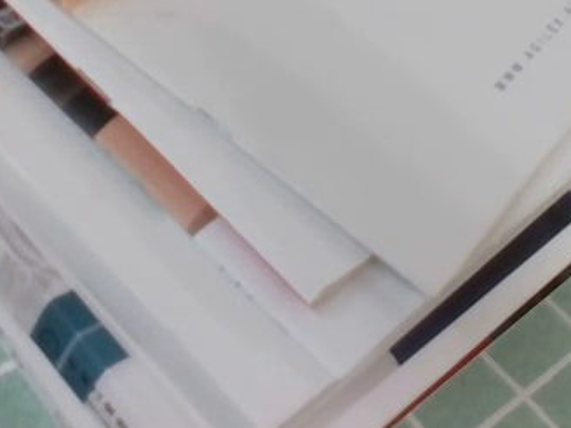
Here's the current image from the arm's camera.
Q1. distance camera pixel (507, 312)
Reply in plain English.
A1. From the lens, pixel (507, 312) is about 26.2 cm away.

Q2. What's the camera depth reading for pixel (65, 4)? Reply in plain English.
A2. In camera coordinates, pixel (65, 4) has a depth of 24.6 cm.

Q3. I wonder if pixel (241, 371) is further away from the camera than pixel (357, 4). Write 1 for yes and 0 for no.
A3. 0

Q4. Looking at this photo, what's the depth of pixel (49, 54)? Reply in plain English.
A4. The scene depth at pixel (49, 54) is 24.8 cm.

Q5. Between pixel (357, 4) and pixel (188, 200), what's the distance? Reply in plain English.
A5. Going straight from pixel (357, 4) to pixel (188, 200) covers 7.9 cm.

